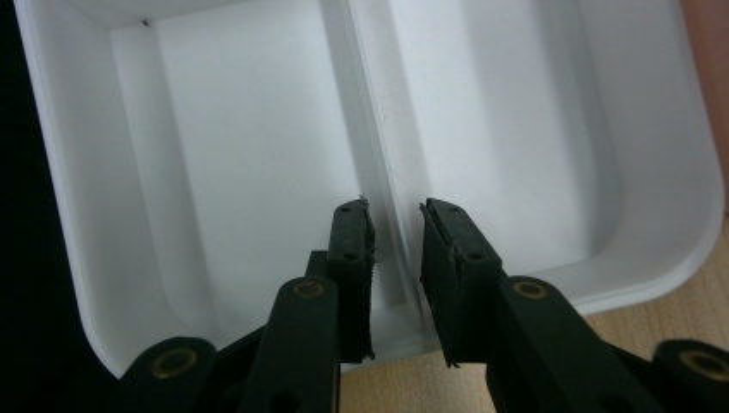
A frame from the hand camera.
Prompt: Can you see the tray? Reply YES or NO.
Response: YES

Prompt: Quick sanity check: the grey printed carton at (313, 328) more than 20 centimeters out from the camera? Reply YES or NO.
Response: Grey printed carton not found

